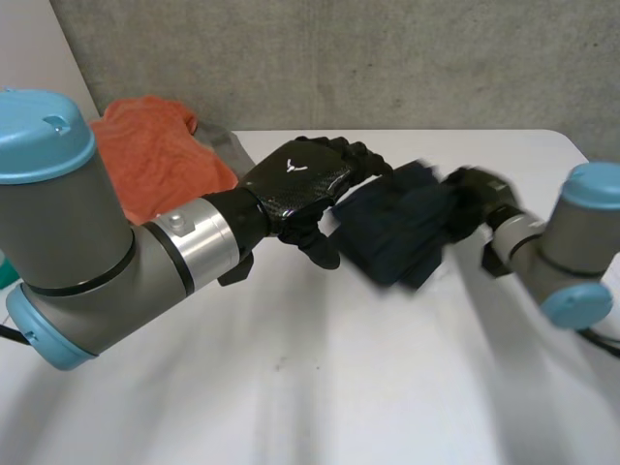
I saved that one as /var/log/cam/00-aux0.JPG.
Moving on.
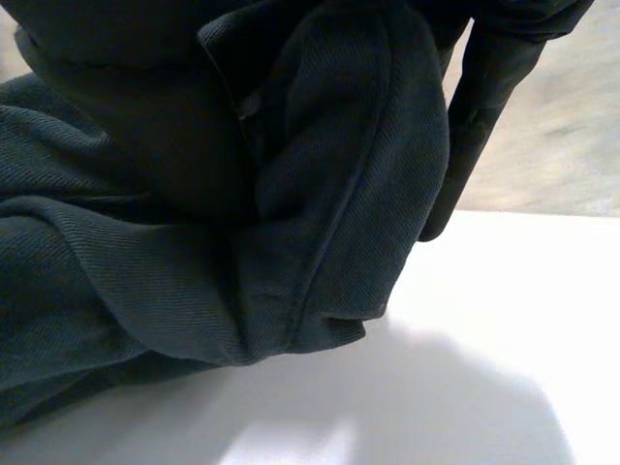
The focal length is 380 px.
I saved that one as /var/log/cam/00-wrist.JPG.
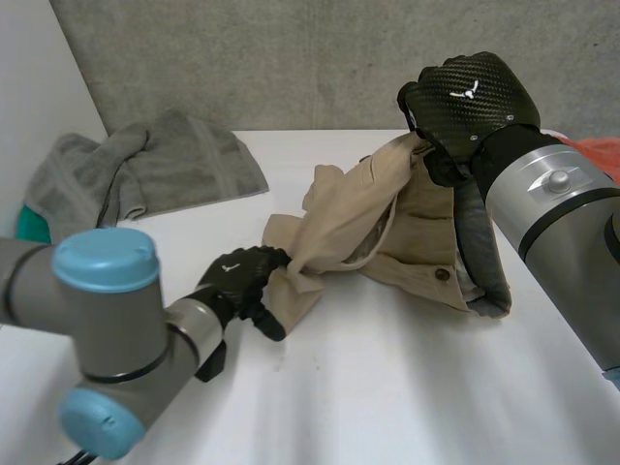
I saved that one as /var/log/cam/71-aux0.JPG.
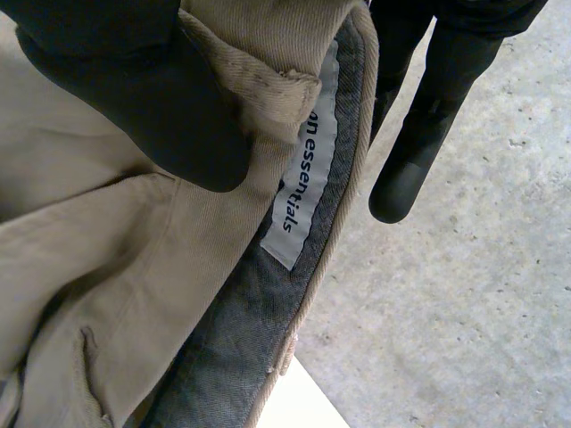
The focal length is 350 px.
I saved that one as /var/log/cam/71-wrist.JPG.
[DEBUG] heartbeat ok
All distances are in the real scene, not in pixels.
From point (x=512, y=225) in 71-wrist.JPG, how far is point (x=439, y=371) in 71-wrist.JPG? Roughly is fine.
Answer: 283 mm
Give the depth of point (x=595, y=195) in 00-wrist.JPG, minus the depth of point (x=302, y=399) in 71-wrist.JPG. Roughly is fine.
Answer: -131 mm
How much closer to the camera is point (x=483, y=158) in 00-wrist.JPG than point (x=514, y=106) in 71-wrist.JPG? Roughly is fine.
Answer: 102 mm
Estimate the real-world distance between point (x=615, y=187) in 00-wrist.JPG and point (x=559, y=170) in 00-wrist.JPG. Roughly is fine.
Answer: 65 mm
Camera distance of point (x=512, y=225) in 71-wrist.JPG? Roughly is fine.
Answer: 591 mm
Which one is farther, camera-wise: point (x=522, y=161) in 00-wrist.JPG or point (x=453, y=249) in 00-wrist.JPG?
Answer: Point (x=522, y=161) in 00-wrist.JPG
